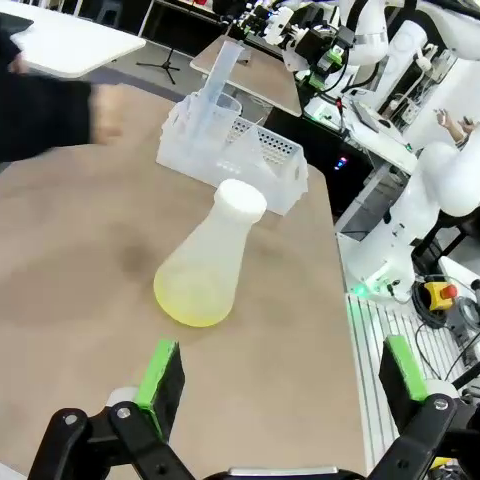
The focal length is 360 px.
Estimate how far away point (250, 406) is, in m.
0.38
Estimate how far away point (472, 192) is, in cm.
67.6
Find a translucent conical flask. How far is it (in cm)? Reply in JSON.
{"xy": [197, 279], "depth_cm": 38.0}
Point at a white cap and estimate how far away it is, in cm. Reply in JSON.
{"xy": [237, 195], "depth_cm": 34.6}
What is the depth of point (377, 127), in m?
2.37
